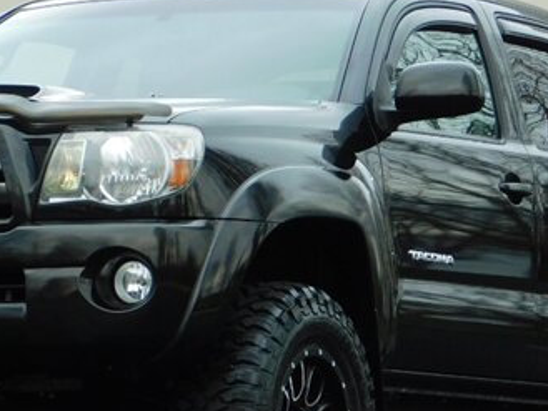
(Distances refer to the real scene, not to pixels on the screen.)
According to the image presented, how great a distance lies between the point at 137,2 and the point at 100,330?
215 cm

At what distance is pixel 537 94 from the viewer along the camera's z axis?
368 inches

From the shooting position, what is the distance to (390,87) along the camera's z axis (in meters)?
8.21

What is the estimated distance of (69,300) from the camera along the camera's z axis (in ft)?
23.7

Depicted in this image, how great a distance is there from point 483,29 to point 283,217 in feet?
6.49

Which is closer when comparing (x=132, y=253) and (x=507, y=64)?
(x=132, y=253)

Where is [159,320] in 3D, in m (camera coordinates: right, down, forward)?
(-0.31, 0.31, 7.21)

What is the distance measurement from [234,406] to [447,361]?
1.28 metres

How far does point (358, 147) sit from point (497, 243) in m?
0.85

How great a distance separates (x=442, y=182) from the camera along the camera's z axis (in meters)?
8.38

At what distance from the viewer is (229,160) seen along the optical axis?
7396mm

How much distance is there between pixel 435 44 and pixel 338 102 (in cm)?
92

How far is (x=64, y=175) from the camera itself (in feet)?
24.1

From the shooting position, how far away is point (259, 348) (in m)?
7.30

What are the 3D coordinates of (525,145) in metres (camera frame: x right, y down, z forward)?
(0.84, -0.20, 8.95)

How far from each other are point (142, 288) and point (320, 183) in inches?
26.9

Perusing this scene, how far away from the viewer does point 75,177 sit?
7345 millimetres

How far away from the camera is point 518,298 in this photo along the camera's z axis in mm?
8659

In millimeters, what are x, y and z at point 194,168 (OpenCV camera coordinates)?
(-219, -100, 7312)
